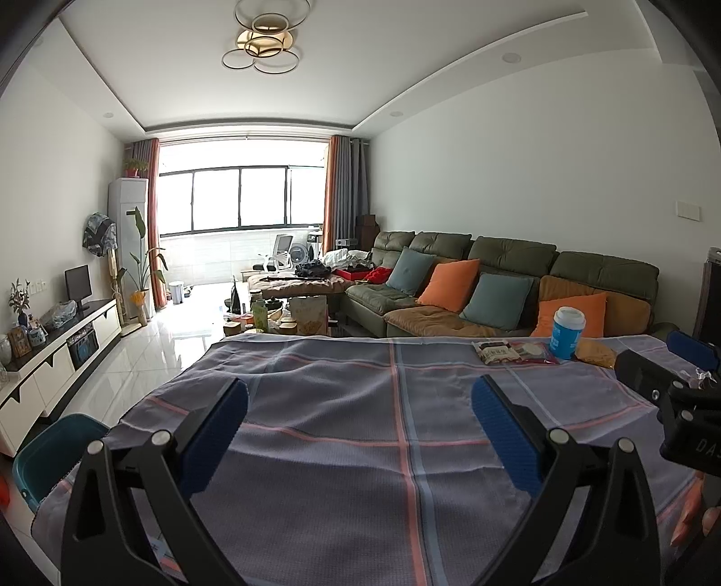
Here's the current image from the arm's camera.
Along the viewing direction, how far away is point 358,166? Roughly 11.8 feet
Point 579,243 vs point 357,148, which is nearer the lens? Point 579,243
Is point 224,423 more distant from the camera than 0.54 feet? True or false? False
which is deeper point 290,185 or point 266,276 Point 290,185
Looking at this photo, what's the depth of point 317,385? Roughly 1.0 feet
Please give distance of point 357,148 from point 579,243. Roughly 10.5 feet
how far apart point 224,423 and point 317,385 Roughly 0.7 feet
